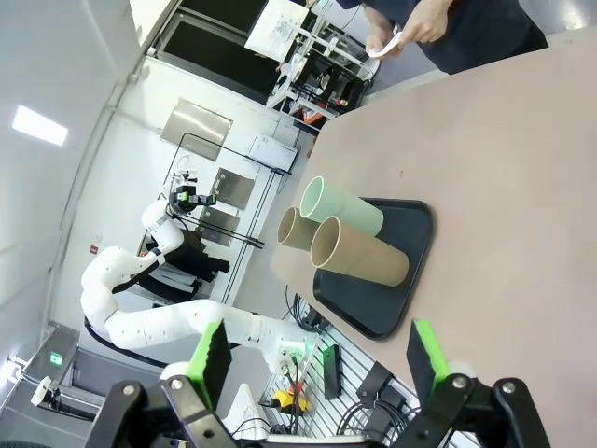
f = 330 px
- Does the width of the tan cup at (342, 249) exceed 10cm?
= No.
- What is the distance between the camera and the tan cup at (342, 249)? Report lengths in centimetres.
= 49.7
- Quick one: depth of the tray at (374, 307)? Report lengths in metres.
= 0.611
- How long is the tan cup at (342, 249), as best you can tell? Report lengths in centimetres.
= 17.1
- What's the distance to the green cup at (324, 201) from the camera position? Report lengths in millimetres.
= 612
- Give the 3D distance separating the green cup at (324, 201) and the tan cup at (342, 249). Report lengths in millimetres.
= 143
